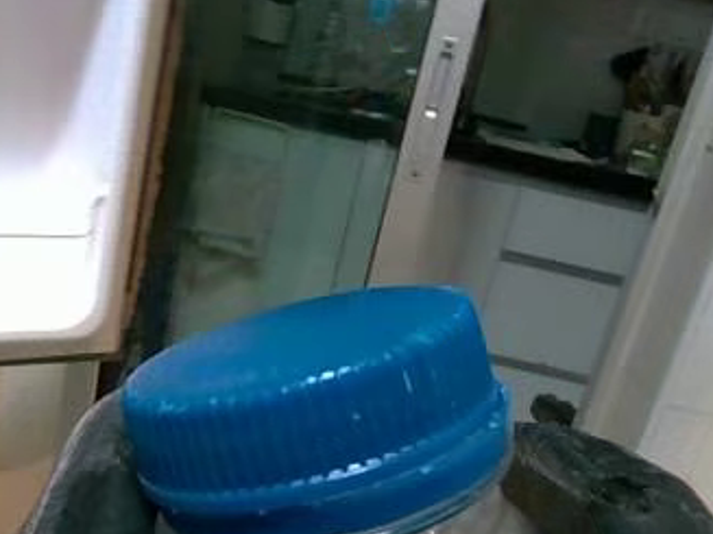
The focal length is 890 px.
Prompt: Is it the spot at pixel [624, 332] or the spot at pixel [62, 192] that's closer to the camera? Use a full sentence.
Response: Between the spot at pixel [62, 192] and the spot at pixel [624, 332], the nearer to the camera turns out to be the spot at pixel [62, 192].

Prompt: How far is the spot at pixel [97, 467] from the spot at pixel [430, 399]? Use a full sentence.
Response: Taking depth into account, the spot at pixel [97, 467] and the spot at pixel [430, 399] are 2.9 centimetres apart.

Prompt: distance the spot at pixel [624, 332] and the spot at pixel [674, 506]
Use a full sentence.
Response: In the real scene, the spot at pixel [624, 332] and the spot at pixel [674, 506] are separated by 106.3 centimetres, point to point.

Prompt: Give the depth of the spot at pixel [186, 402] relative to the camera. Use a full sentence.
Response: The distance from the camera to the spot at pixel [186, 402] is 6.7 centimetres.

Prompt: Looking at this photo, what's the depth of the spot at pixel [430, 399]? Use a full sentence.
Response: From the viewpoint of this photo, the spot at pixel [430, 399] is 6.7 centimetres away.

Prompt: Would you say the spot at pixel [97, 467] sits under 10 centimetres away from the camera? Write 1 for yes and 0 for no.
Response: 1

